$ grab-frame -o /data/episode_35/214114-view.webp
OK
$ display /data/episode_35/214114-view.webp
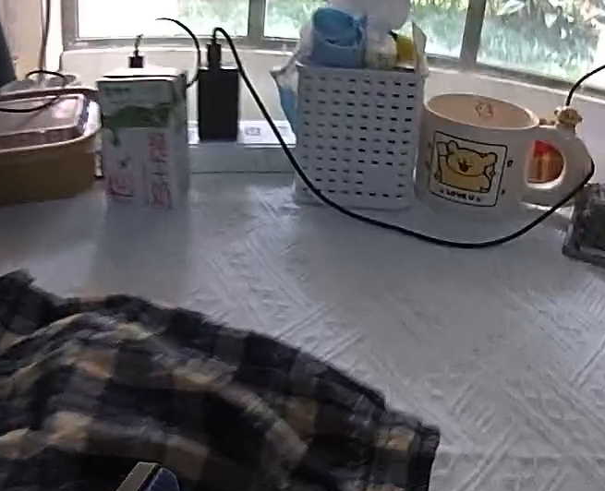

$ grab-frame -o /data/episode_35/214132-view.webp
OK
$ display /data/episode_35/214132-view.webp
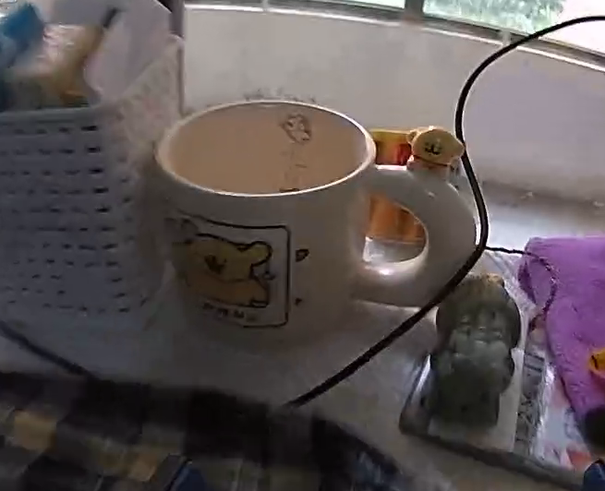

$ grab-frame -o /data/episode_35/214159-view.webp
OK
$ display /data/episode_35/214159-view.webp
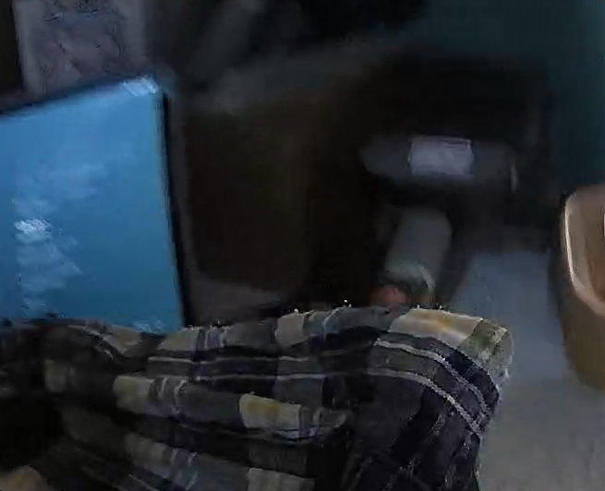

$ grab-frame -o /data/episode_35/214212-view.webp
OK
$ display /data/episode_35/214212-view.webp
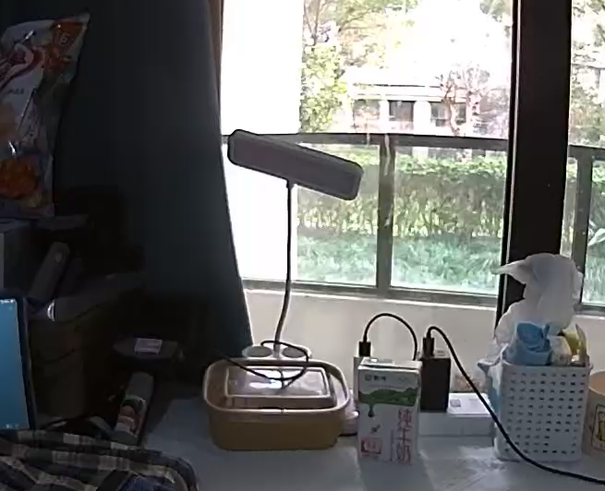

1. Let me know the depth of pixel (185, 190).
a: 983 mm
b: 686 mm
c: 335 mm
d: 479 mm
b
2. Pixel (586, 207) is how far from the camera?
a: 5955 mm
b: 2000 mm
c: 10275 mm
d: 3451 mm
b
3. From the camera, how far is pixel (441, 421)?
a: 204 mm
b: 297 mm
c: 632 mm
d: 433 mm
c
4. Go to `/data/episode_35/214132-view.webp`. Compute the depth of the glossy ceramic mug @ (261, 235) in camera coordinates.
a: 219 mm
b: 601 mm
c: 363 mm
a
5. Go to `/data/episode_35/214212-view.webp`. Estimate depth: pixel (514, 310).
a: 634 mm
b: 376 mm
a
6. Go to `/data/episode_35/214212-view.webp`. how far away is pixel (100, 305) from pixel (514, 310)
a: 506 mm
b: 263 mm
a
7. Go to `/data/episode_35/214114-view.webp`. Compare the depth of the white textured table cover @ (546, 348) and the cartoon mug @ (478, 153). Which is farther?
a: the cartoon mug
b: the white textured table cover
a
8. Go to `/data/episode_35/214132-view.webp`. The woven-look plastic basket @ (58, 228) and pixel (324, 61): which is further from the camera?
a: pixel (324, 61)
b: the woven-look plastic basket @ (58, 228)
a
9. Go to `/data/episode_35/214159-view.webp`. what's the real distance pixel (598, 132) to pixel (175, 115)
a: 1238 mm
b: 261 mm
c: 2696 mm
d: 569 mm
b
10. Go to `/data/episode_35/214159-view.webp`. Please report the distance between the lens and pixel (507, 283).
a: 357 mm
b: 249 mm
a
